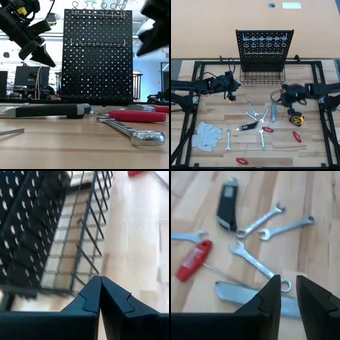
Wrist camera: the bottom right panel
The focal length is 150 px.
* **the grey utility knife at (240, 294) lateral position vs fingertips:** 6.0 cm to the left
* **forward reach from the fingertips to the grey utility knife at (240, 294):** 8.9 cm
